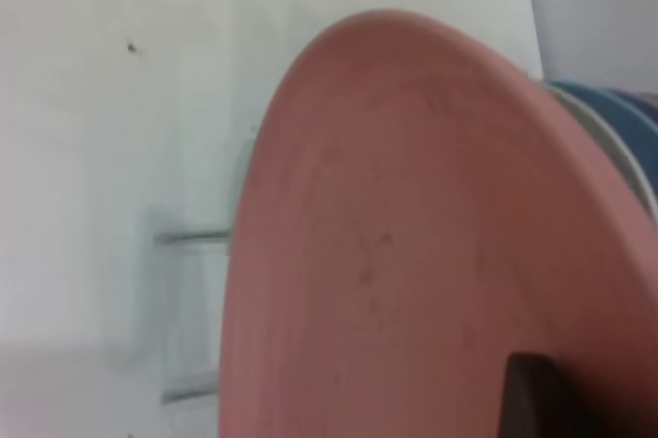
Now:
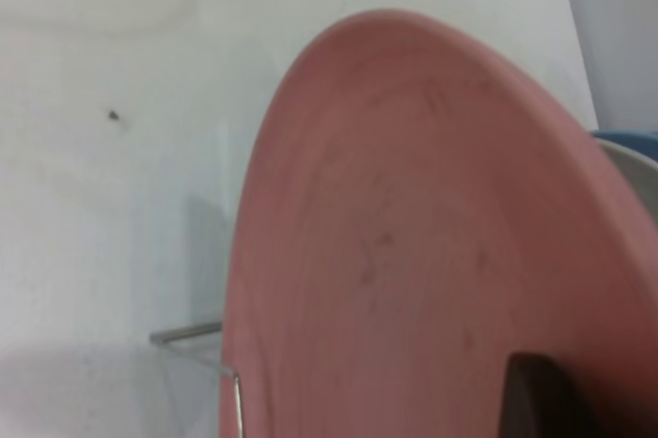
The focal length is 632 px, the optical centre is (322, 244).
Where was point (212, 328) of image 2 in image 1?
[213, 234]
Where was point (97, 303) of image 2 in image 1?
[117, 204]
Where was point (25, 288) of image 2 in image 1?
[59, 187]
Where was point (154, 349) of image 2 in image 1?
[164, 247]
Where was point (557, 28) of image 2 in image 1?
[516, 4]
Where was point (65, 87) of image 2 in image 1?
[93, 21]
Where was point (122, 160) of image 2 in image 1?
[140, 87]
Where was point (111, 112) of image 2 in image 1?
[129, 45]
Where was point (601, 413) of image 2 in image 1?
on the gripper
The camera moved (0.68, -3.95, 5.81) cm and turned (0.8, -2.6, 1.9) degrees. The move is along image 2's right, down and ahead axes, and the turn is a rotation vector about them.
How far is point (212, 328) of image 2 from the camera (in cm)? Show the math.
In image 1: (213, 234)
Lens distortion: small
Without the rotation = (213, 234) rotated by (-0.8, 2.6, -1.9) degrees = (242, 246)
Disparity in y = 246 - 328 = -82 px
Pixels from centre = 246 - 244 = 2 px
Depth = (focal length * move down - pixels from centre * move ahead) / disparity = (632 * (-3.95) - 2 * 5.81) / (-82) = (-2496.4 - 11.62) / (-82) = -2508.02 / (-82) = 30.6 cm
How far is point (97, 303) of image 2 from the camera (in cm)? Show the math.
In image 1: (117, 204)
Lens distortion: small
Without the rotation = (117, 204) rotated by (-0.8, 2.6, -1.9) degrees = (147, 220)
Disparity in y = 220 - 303 = -83 px
Pixels from centre = 220 - 244 = -24 px
Depth = (focal length * move down - pixels from centre * move ahead) / disparity = (632 * (-3.95) - (-24) * 5.81) / (-83) = (-2496.4 - (-139.44)) / (-83) = -2356.96 / (-83) = 28.4 cm
